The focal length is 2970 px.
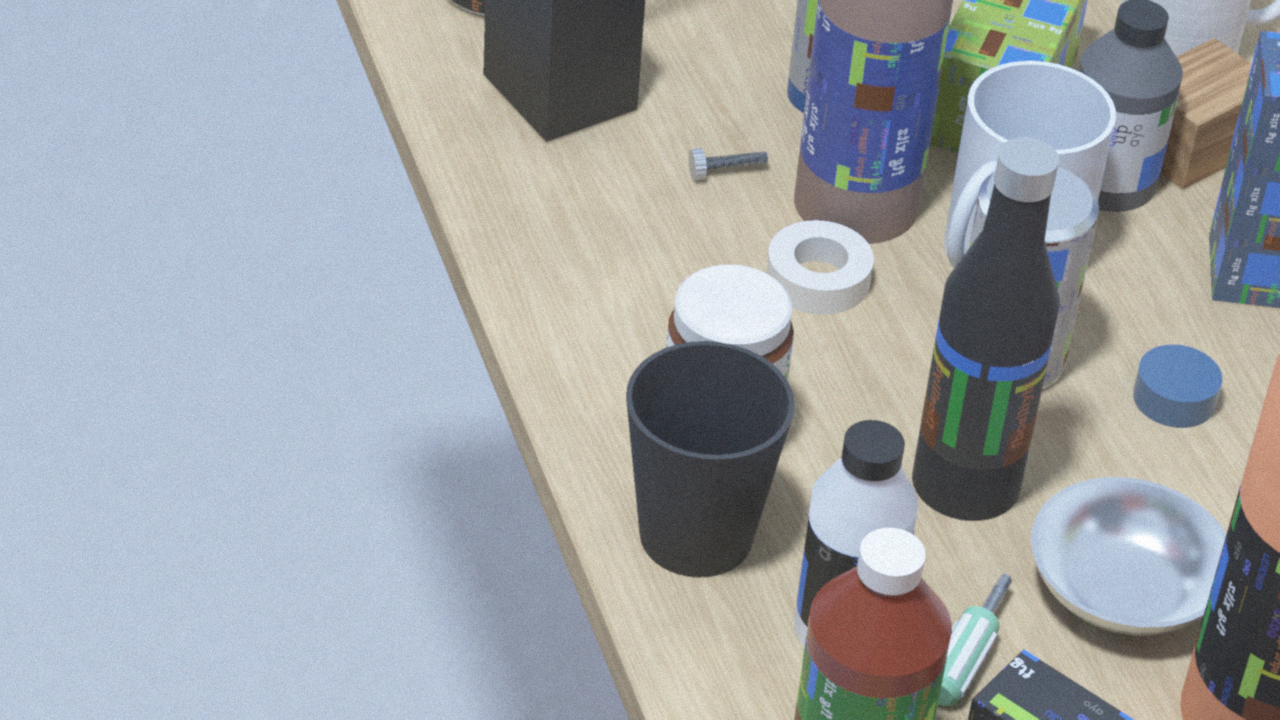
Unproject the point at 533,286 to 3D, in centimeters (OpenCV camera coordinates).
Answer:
(-6.2, -4.3, 172.3)

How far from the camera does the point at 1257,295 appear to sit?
1742 millimetres

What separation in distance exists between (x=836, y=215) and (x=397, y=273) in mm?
1325

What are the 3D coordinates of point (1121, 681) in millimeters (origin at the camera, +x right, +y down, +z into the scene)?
(248, 166, 1530)

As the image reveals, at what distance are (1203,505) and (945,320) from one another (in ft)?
0.666

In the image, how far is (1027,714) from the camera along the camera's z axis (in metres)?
1.460

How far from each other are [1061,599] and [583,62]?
0.471 metres

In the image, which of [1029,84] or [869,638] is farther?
[1029,84]

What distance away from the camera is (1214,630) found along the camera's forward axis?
145.8cm

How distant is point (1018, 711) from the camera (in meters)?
1.461

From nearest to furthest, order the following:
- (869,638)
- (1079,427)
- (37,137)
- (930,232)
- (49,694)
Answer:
(869,638)
(1079,427)
(930,232)
(49,694)
(37,137)

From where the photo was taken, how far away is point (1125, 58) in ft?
5.713

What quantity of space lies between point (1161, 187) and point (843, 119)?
0.772ft

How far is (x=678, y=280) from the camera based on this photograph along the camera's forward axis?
1735mm

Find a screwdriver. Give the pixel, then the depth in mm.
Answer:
(971, 643), 1514 mm

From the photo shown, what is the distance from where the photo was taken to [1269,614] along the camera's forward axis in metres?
1.414

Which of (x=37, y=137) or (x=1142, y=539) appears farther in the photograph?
(x=37, y=137)

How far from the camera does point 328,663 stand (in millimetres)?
2648
